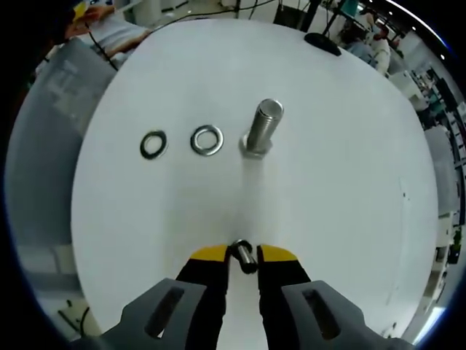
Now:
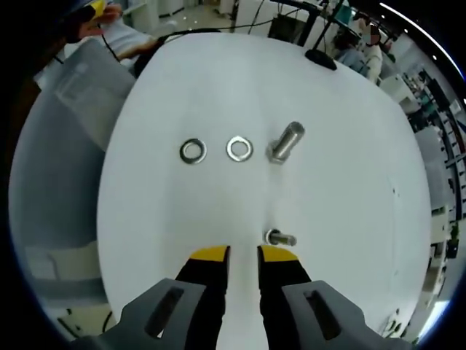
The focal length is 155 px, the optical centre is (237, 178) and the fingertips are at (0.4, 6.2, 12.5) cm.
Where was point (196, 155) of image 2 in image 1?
[157, 148]
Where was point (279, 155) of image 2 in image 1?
[257, 148]
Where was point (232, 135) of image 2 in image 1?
[201, 126]
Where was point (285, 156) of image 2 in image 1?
[264, 148]
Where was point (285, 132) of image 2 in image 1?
[256, 114]
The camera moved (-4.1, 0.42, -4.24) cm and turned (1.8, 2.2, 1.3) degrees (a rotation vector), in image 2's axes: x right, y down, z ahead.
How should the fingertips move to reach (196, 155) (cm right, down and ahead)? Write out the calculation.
Same point in image 1: (157, 148)
Lens distortion: too large to triangulate
Depth by eye ≈ 19.0 cm
Right of the camera ≈ -5.2 cm
Down from the camera ≈ -2.9 cm
From the fingertips = (right, down, depth) - fingertips = (-5.2, -2.9, 19.0) - (0.4, 6.2, 12.5) = (-5.6, -9.1, 6.5) cm
Between the fingers? no
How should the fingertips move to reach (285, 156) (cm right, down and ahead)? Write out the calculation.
Same point in image 1: (264, 148)
Lens distortion: small
With the camera's turn undone = (264, 148) rotated by (-1.8, -2.2, -1.3) degrees = (257, 153)
Shift in x = 257 - 285 = -28 px
Pixels from centre = 257 - 237 = 20 px
Depth = (focal length × move right - pixels from centre × move ahead) / shift = (155 × (-4.1) - 20 × (-4.24)) / (-28) = (-635.5 - (-84.8)) / (-28) = -550.7 / (-28) = 19.7 cm
Right of the camera ≈ 6.3 cm
Down from the camera ≈ -2.9 cm
From the fingertips = (right, down, depth) - fingertips = (6.3, -2.9, 19.7) - (0.4, 6.2, 12.5) = (5.9, -9.1, 7.2) cm
Between the fingers? no
